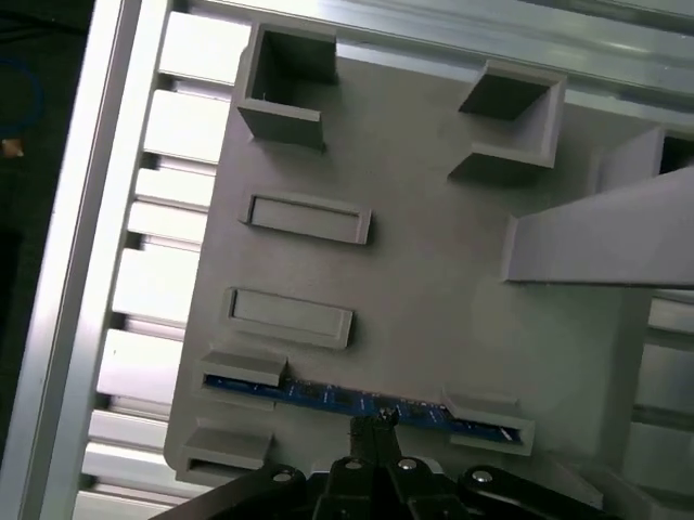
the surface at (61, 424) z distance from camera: 204 mm
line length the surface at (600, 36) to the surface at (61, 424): 327 mm
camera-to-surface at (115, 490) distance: 206 mm
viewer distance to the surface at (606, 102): 214 mm
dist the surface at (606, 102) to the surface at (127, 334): 263 mm
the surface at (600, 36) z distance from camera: 214 mm
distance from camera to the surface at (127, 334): 205 mm
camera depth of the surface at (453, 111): 204 mm
